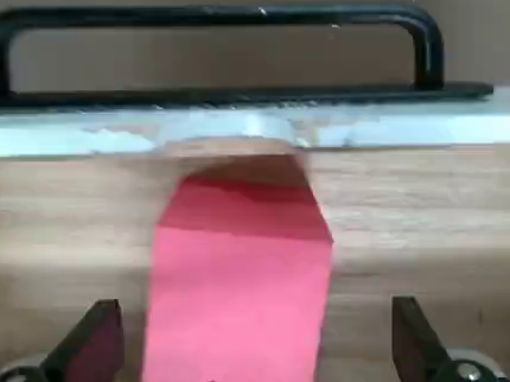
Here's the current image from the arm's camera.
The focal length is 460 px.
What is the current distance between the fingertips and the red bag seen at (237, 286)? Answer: 1.6 centimetres.
